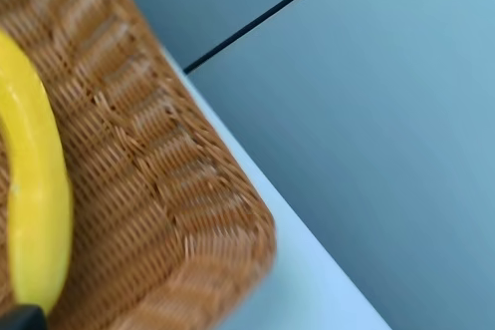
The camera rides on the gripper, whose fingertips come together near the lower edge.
what's the side-to-side gap from the fingers to the banana seen at [38, 166]

Left: 13.3 cm

The banana seen at [38, 166] is how far from the camera?

About 35.3 cm

